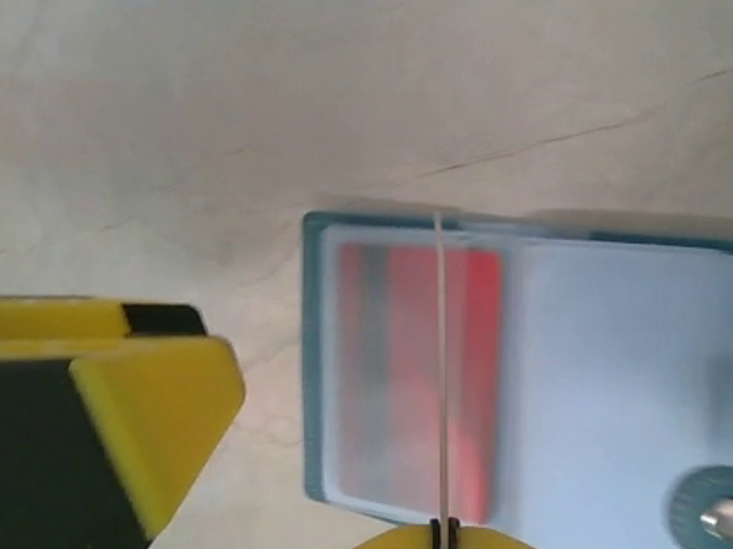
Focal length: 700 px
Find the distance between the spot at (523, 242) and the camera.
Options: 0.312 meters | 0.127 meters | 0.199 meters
0.199 meters
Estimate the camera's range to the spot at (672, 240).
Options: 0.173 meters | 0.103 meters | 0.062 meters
0.173 meters
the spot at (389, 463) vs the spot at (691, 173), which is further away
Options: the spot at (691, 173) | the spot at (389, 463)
the spot at (389, 463)
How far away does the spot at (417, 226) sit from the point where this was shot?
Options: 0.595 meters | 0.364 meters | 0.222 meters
0.222 meters
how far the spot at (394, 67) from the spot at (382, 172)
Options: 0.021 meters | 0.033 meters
0.033 meters
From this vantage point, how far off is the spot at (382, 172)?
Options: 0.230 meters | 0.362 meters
0.230 meters
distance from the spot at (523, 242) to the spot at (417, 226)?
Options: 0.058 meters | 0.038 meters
0.038 meters
